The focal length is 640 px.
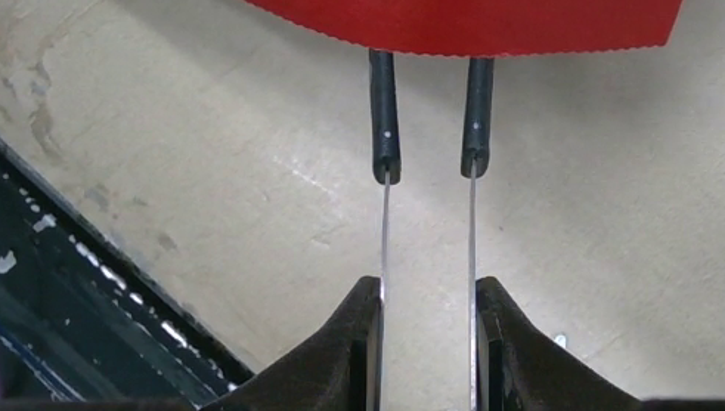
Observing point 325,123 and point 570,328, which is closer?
point 570,328

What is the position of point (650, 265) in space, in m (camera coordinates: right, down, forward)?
(0.098, 0.020, 0.207)

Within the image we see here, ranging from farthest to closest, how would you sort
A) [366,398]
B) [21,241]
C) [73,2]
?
[21,241]
[73,2]
[366,398]

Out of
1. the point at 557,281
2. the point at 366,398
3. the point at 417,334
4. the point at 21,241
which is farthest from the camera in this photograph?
the point at 21,241

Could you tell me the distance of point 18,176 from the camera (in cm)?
29.3

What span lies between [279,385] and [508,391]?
30mm

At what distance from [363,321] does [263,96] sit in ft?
0.502

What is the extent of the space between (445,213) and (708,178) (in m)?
0.089

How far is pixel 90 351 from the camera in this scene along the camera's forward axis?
289mm

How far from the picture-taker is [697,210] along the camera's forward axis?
0.199 m

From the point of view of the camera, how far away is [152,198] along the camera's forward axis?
271mm

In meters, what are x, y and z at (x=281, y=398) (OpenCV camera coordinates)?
(-0.010, 0.024, 0.079)

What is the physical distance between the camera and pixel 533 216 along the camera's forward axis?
0.218 metres

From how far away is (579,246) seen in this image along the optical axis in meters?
0.214

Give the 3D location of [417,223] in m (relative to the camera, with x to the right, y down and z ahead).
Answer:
(0.021, 0.007, 0.233)

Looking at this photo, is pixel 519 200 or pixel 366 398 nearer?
pixel 366 398

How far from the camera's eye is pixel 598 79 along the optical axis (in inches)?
8.04

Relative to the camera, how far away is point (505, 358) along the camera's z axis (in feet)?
0.301

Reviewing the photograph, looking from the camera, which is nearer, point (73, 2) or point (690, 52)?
point (690, 52)

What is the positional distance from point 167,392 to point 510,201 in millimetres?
167

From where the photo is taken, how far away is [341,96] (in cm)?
23.6

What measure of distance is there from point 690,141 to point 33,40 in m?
0.259

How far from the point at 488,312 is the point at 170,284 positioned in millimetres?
190
